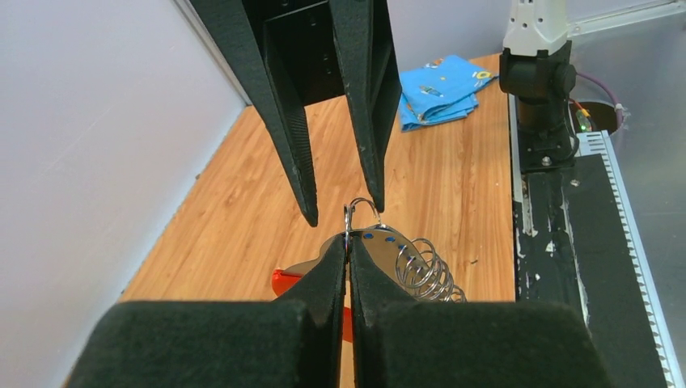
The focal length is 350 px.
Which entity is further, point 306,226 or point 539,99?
point 306,226

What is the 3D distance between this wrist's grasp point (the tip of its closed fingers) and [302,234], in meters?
0.468

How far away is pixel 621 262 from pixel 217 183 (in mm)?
761

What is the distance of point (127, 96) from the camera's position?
0.749m

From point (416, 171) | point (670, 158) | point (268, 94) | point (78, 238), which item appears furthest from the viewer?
point (78, 238)

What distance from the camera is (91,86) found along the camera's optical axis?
2.252 feet

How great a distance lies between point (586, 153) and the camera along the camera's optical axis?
493mm

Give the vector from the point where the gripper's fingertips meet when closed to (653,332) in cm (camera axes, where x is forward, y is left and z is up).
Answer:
(18.7, -29.7, -11.3)

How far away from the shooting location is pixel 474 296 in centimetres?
42.7

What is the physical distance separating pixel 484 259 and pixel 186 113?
78.5cm

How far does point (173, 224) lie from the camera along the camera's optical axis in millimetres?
780

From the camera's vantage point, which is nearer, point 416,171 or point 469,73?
point 416,171

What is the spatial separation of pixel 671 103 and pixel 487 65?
31.8 cm

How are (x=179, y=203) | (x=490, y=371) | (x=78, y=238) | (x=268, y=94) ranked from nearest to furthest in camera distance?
(x=490, y=371) < (x=268, y=94) < (x=78, y=238) < (x=179, y=203)

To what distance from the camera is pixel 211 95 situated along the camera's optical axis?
0.958m

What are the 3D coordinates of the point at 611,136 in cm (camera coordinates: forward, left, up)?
(49.8, -37.8, 8.9)

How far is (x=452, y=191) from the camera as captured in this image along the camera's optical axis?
54.2 cm

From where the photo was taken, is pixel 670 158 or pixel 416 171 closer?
pixel 670 158

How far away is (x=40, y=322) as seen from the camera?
1.942 ft

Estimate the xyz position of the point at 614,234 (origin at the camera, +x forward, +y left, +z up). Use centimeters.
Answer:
(40.7, -31.3, -4.3)

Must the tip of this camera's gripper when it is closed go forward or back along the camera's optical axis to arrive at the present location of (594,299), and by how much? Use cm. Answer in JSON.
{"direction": "forward", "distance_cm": 22.4}

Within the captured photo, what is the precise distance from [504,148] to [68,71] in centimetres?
80.1

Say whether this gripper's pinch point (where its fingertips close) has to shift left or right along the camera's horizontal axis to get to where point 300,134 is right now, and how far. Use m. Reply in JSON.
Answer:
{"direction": "left", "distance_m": 0.020}

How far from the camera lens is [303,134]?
0.154 metres

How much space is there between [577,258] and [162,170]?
2.703 feet

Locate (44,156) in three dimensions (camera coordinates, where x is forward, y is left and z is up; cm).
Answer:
(61.2, 54.0, 7.3)

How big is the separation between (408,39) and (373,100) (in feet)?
2.496
